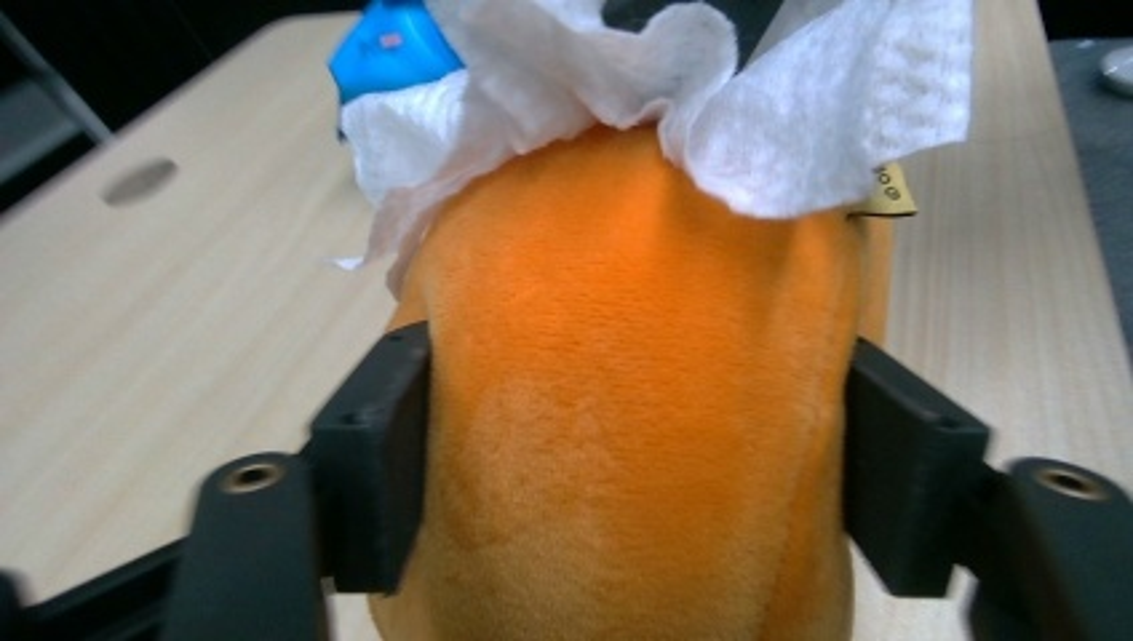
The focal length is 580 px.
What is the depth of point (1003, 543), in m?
0.061
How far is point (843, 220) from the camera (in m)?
0.084
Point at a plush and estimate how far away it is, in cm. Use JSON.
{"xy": [648, 319], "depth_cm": 7.2}
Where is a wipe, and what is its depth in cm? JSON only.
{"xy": [784, 124], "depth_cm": 7.8}
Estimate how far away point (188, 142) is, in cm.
41.6
